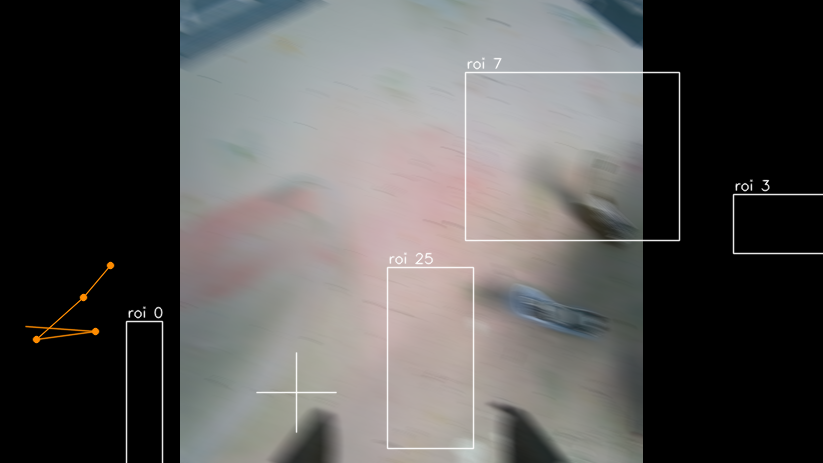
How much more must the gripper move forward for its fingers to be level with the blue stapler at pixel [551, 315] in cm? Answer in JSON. {"estimate_cm": 16.5}
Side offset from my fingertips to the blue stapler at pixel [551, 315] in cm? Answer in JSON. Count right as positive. {"right_cm": 13.4}
